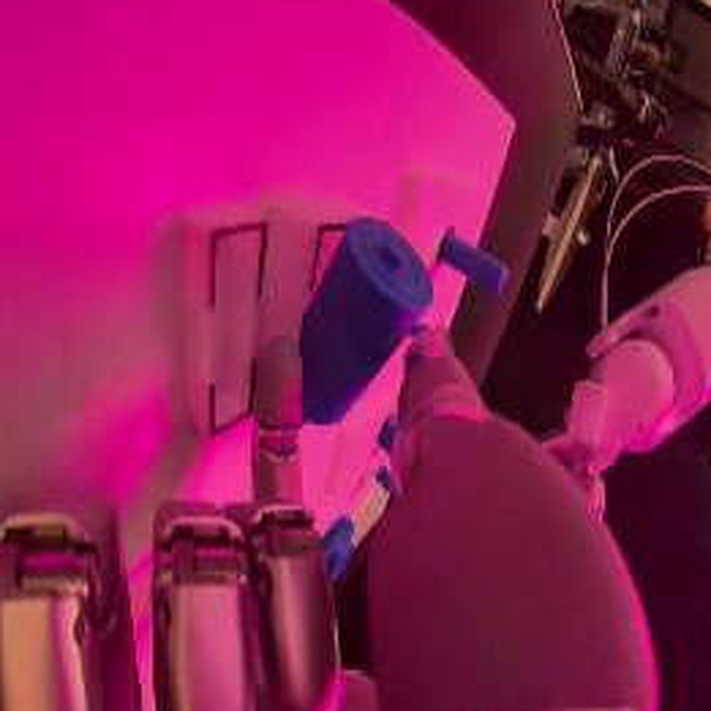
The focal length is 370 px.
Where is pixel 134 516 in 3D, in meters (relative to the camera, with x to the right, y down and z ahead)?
(-0.077, 0.041, 0.107)

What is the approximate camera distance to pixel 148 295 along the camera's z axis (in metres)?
0.09

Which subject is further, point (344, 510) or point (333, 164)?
point (344, 510)

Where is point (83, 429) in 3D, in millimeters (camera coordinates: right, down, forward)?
(-74, 12, 83)

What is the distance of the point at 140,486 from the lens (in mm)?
106

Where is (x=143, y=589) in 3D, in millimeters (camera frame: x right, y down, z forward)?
(-87, 72, 119)

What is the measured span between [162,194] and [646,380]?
0.41m

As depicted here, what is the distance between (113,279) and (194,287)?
23mm

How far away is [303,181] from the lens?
122 mm

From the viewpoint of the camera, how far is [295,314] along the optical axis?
12.2cm

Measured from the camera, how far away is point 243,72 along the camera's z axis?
88 mm

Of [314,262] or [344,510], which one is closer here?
[314,262]

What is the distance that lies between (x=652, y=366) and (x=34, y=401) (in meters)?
0.45

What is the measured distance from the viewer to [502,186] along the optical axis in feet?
1.02

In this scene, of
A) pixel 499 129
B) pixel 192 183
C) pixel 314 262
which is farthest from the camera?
pixel 499 129

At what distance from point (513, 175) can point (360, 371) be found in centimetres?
29.3

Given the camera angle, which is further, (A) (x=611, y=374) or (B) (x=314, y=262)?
(A) (x=611, y=374)

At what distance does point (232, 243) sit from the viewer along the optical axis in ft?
0.30

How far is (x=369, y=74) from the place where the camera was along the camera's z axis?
0.411 feet

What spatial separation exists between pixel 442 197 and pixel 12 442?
21.9cm

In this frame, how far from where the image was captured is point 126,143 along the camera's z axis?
2.79 inches

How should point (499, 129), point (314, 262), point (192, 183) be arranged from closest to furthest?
point (192, 183) < point (314, 262) < point (499, 129)

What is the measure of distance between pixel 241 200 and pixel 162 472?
0.252 feet
